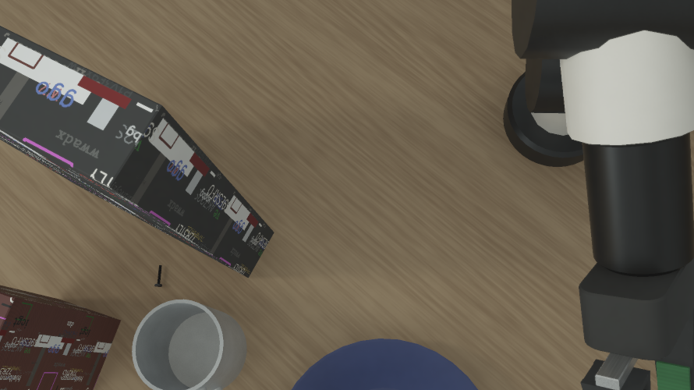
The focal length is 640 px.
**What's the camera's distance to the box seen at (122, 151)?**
roughly 33.4 cm

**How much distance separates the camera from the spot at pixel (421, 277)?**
roughly 60.7 cm

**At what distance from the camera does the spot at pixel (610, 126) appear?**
roughly 27.5 cm

